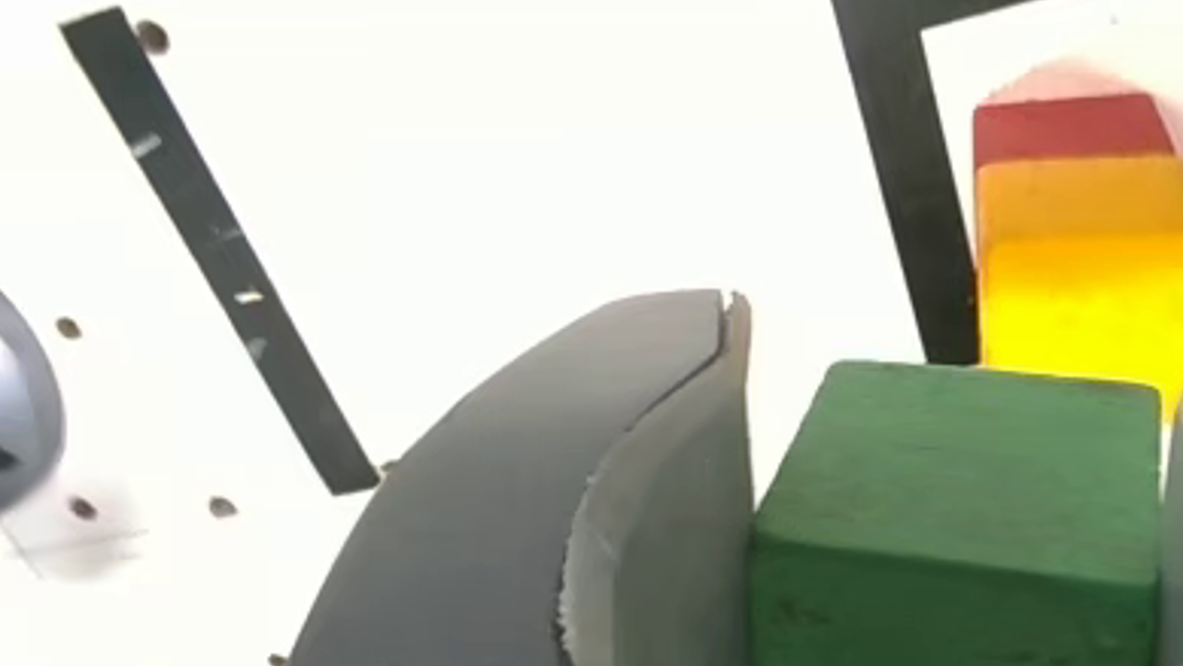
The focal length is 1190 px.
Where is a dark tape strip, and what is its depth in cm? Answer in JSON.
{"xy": [104, 47], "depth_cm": 30.3}
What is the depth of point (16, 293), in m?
0.348
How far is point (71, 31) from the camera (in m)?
0.302
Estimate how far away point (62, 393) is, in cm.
36.5
